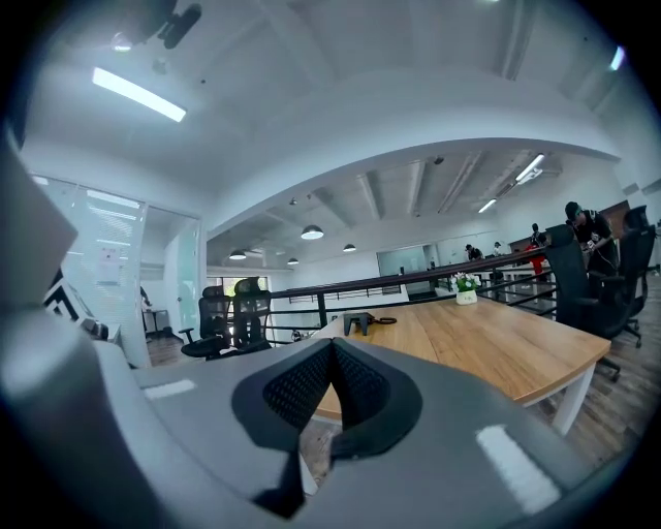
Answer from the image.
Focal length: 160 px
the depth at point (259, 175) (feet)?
roughly 6.5 feet

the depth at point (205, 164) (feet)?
roughly 6.6 feet

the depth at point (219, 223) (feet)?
roughly 7.3 feet

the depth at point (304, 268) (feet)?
roughly 21.8 feet

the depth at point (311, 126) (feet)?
roughly 5.6 feet

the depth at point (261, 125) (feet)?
roughly 5.6 feet

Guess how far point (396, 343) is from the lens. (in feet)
roughly 1.8 feet

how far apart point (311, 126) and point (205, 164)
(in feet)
roughly 6.5 feet

